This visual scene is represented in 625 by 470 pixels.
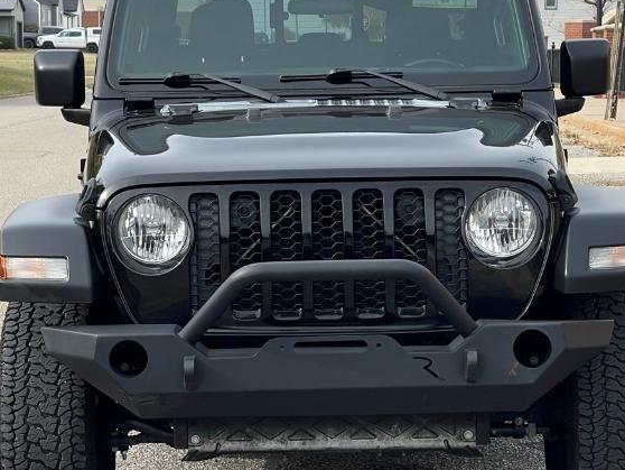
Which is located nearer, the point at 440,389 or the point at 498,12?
the point at 440,389

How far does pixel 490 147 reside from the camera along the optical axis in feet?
14.4

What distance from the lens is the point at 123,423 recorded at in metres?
4.40

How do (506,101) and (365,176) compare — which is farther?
(506,101)

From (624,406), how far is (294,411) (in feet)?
3.09

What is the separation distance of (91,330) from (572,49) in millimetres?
2372

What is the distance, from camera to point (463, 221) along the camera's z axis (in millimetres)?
4150

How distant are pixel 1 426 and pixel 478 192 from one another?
4.84 feet

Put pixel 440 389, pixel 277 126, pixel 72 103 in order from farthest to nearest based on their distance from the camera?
pixel 72 103 > pixel 277 126 > pixel 440 389

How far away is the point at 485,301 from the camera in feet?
13.7

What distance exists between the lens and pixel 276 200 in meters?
4.18

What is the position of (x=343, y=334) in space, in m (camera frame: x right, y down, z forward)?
(0.08, 0.27, 4.07)

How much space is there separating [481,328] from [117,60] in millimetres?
2110

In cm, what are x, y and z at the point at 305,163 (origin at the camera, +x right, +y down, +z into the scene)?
(-2, -20, 417)

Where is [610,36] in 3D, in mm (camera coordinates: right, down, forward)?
(7887, -5238, 40076)

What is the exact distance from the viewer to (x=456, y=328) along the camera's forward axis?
4.00m

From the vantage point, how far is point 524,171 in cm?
417

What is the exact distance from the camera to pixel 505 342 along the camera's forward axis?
3944 mm

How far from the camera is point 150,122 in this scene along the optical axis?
198 inches

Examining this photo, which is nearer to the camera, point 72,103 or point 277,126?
point 277,126

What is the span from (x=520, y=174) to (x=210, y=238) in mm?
870

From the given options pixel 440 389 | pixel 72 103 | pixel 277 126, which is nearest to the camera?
pixel 440 389

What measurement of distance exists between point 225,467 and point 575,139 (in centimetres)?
1899
